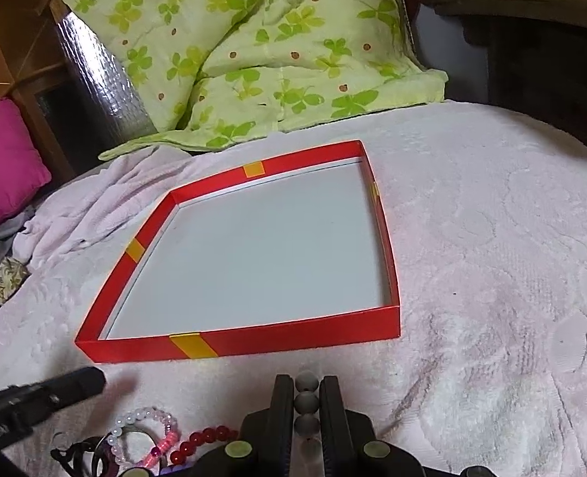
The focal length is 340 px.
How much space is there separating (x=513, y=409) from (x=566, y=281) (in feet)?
0.38

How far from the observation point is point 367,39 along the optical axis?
69.8 centimetres

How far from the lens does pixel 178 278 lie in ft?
1.01

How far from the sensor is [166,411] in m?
0.20

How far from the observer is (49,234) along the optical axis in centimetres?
57.1

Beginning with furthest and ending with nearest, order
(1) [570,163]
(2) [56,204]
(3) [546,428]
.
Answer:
(2) [56,204] → (1) [570,163] → (3) [546,428]

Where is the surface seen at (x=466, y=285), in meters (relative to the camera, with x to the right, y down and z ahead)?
(0.123, 0.029, 0.214)

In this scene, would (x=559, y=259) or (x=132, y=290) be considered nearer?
(x=559, y=259)

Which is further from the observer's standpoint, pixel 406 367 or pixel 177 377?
pixel 177 377

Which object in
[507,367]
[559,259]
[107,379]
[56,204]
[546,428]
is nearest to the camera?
[546,428]

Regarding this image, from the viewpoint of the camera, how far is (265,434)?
7.7 centimetres

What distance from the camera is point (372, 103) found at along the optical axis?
0.57 m

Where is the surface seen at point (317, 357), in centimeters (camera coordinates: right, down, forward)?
(1.5, 7.4, 19.9)

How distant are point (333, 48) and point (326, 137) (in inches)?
13.05

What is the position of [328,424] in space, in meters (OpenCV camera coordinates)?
(0.010, 0.052, 0.083)

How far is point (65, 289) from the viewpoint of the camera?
0.39 m

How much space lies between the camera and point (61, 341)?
12.34 inches

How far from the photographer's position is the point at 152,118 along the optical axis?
0.84m

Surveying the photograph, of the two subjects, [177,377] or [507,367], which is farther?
[177,377]

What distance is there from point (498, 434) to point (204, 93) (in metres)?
0.90

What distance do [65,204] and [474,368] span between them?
763mm

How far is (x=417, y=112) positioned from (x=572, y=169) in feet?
0.96

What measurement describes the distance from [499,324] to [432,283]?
0.192 ft
